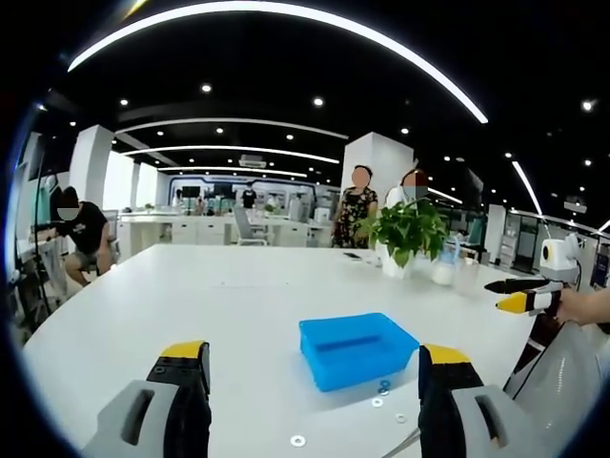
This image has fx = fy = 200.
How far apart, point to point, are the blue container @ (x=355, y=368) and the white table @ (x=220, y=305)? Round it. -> 34 cm
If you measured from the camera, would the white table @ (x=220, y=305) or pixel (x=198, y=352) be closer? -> pixel (x=198, y=352)
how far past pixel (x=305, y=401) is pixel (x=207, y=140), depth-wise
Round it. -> 355 cm
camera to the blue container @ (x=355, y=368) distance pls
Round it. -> 23 cm
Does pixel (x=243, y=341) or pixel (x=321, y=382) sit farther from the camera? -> pixel (x=243, y=341)
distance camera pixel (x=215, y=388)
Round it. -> 20 cm
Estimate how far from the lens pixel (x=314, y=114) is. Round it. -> 281 cm
